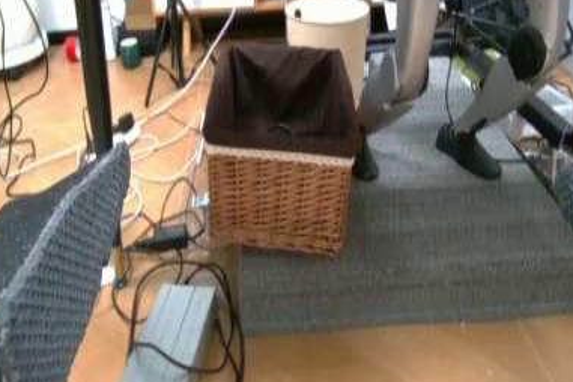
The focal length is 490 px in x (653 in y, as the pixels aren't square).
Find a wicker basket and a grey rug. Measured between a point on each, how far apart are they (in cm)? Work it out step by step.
Wicker basket: pixel (277, 199), depth: about 101.6 cm
Grey rug: pixel (447, 244), depth: about 107.7 cm
Offset across the image: about 38.6 cm
Depth offset = 107.7 - 101.6 = 6.1 cm
Distance = sqrt(offset across the image^2 + depth offset^2) = sqrt(38.6^2 + 6.1^2) = 39.1 cm
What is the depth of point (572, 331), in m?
1.031
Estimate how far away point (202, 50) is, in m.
2.382
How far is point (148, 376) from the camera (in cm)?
93.5
